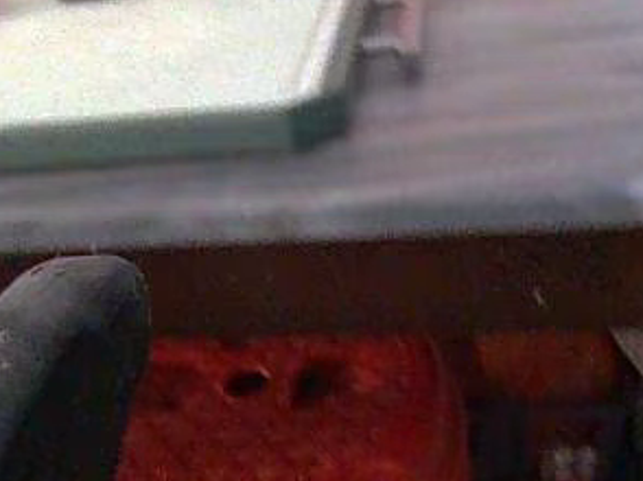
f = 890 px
Q1. Which is further into the scene, the surface at (x=92, y=14) or the board at (x=42, y=68)?
A1. surface at (x=92, y=14)

Q2. Let me know the depth of the surface at (x=71, y=239). Report lengths in inches. Just the number.
A2. 13.7

Q3. The surface at (x=18, y=204) — depth (inches)? Just the number.
A3. 14.3

Q4. Give me the depth of the surface at (x=635, y=60). Report lengths in inches. Just the number.
A4. 16.0

Q5. Give the 3D distance separating the board at (x=42, y=68) and the surface at (x=635, y=60). Report lengths in inches. Just the number.
A5. 11.7

